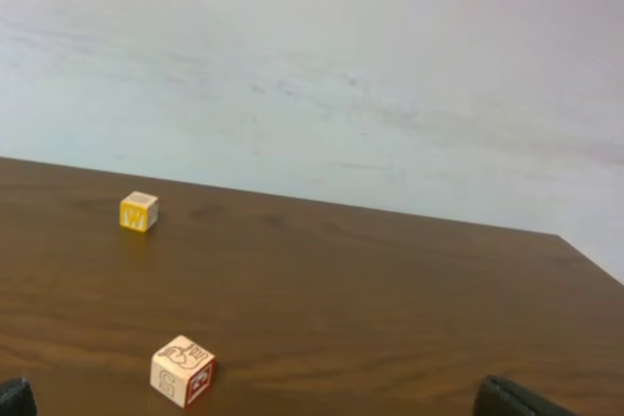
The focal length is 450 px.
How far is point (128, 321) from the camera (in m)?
0.360
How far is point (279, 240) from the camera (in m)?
0.521
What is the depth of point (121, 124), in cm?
59.8
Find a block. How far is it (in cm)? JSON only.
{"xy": [183, 362], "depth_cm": 29.2}
